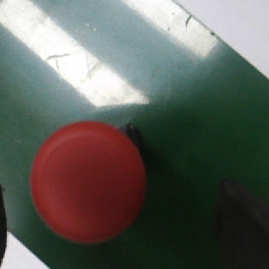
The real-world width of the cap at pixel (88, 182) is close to 0.037 meters.
